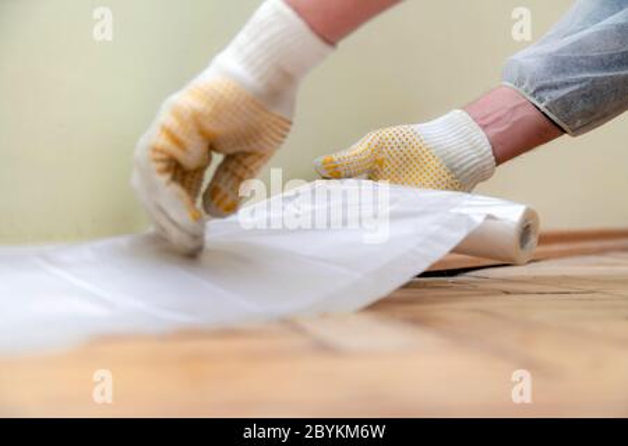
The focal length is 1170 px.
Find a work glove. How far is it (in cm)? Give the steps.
Position in the image: (419, 155)
Endpoints: (314, 162), (491, 151)
Size in pixels = sqrt((491 - 314)**2 + (162 - 151)**2) = 177 px
Real size ~ 18.8 cm
Depth = focal length * real size / size in pixels = 1170 * 18.8 / 177 = 124.3 cm
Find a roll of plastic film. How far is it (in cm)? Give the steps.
Position in the image: (501, 232)
Endpoints: (459, 211), (537, 237)
Size in pixels = sqrt((537 - 459)**2 + (237 - 211)**2) = 82 px
Real size ~ 7.8 cm
Depth = focal length * real size / size in pixels = 1170 * 7.8 / 82 = 111.3 cm
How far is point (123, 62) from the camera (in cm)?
118.6
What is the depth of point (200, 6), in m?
1.230
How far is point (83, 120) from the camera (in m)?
1.172
